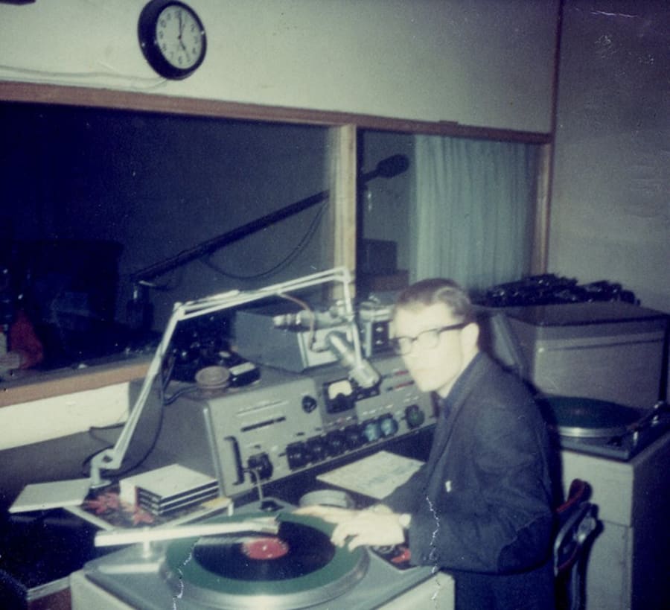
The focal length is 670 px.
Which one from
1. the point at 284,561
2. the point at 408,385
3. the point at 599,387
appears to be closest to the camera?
the point at 284,561

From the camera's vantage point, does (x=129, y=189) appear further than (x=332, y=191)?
Yes

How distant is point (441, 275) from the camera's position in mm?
3461

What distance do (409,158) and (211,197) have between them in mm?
1652

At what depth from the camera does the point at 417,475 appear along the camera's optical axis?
1800 mm

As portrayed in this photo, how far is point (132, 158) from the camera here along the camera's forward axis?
5.82m

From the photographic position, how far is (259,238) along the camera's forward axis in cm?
497

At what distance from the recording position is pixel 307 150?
4668 millimetres

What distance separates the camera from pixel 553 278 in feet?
11.1

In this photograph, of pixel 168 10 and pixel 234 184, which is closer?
pixel 168 10

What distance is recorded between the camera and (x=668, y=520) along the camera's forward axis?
234 centimetres

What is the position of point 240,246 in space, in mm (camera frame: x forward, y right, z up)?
(5117, -714, 446)

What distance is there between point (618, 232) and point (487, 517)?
2.72 m

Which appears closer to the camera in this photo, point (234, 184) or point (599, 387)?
point (599, 387)

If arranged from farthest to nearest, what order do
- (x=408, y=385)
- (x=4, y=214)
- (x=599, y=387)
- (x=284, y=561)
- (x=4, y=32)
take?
1. (x=4, y=214)
2. (x=599, y=387)
3. (x=408, y=385)
4. (x=4, y=32)
5. (x=284, y=561)

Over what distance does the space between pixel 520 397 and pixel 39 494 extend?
1.23 meters

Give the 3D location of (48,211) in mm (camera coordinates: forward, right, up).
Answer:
(6398, -2714, 882)

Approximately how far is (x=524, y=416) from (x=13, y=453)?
1.47 meters

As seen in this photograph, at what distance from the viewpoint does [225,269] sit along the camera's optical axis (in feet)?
17.3

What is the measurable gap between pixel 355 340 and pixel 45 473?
96 centimetres

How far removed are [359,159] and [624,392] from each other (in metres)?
1.49

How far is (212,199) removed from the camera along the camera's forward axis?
17.4ft

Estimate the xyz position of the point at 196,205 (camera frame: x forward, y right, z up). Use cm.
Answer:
(540, -111, 79)
